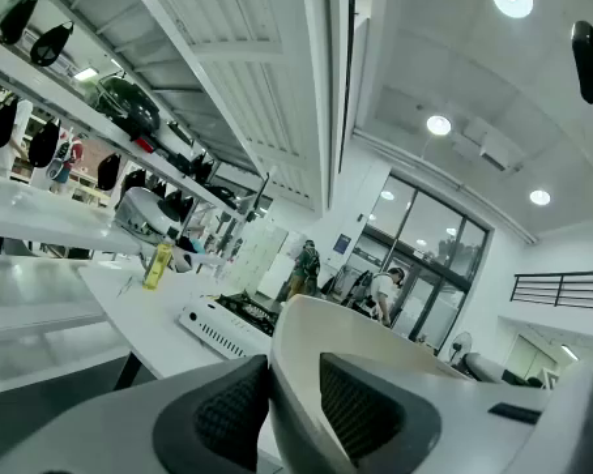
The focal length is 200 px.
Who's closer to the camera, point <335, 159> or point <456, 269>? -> point <335, 159>
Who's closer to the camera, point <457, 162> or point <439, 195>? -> point <457, 162>
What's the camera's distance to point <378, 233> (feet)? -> 14.9
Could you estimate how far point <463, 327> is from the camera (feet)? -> 12.9
